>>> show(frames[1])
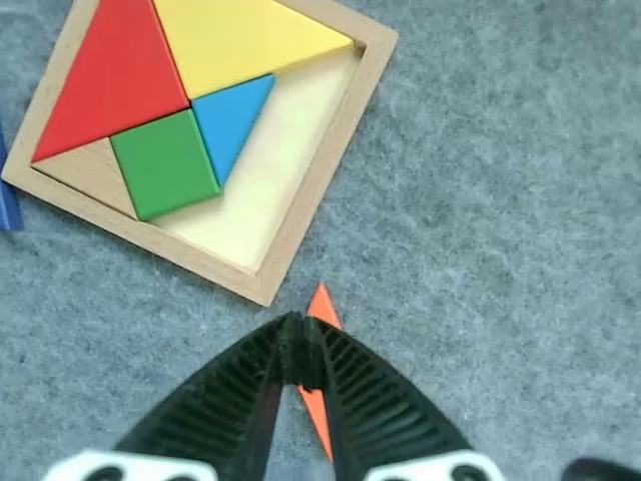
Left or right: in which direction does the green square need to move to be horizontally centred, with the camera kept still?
Right.
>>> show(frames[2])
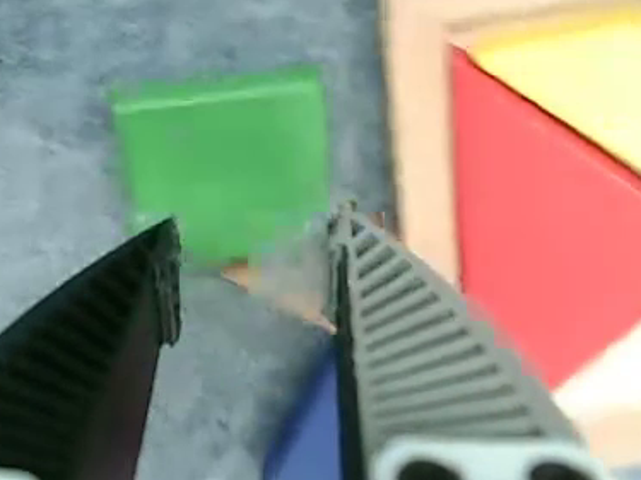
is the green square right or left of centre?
Left.
